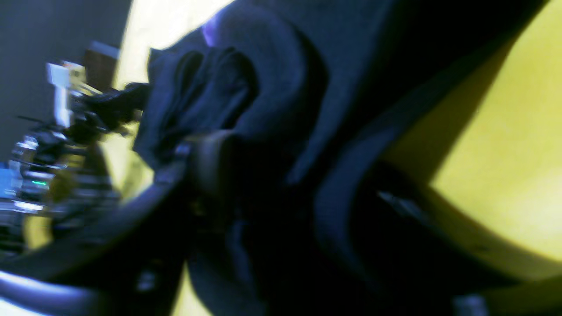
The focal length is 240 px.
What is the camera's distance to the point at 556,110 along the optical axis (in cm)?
6.8

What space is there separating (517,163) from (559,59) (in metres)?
0.03

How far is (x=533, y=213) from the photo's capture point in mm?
69

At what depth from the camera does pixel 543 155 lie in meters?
0.07

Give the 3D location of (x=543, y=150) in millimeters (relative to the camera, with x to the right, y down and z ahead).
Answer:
(77, -2, 70)

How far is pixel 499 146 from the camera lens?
0.08 meters

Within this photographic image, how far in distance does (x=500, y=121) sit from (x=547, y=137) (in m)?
0.01

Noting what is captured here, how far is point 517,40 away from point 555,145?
0.119 ft

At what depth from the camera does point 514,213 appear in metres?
0.07

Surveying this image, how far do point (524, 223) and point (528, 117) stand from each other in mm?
33

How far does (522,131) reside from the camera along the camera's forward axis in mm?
74

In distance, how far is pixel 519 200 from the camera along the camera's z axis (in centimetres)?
7.2

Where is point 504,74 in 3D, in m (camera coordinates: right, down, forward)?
(0.074, -0.028, 0.079)

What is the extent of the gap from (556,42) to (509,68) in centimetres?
1.2

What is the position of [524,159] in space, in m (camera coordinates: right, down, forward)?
(0.075, 0.001, 0.073)

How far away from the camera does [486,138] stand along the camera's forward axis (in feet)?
0.27

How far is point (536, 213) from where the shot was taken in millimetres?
69
